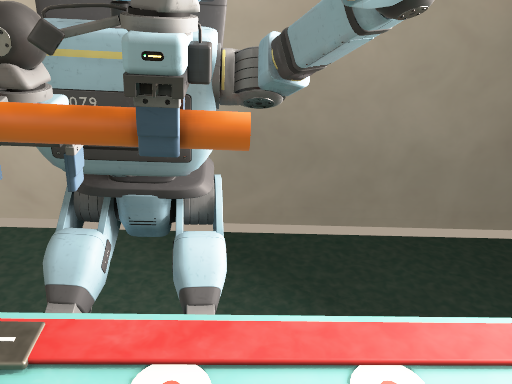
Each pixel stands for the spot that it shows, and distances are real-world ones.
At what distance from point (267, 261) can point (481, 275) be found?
41.75 inches

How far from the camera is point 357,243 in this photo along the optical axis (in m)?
2.591

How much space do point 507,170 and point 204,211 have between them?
80.41 inches

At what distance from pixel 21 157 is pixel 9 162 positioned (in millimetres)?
71

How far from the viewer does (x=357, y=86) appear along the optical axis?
2.428 m

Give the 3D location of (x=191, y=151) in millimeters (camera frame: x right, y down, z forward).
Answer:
(-137, -86, 1018)

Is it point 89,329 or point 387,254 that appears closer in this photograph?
point 89,329

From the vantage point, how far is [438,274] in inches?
92.93

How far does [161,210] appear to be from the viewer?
4.233ft

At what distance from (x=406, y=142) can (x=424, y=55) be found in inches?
17.87

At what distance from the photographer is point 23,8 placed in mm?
529

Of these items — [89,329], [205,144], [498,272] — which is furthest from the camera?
[498,272]

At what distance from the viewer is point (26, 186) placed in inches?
100.58

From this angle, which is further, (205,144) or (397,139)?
(397,139)

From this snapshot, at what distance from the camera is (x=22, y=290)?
6.756 ft

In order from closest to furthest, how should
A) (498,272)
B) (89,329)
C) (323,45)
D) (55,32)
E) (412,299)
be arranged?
(55,32) < (89,329) < (323,45) < (412,299) < (498,272)

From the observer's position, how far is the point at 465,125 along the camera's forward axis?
2.547 meters

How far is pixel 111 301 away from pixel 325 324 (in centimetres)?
147.4

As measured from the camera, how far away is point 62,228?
1.263 metres

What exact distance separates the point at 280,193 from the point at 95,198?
1458mm

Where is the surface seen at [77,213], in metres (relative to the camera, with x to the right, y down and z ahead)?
(-0.495, 0.060, 1.332)

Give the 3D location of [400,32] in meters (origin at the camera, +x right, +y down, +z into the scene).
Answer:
(0.701, -0.773, 2.329)

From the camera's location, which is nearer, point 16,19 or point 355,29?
point 16,19
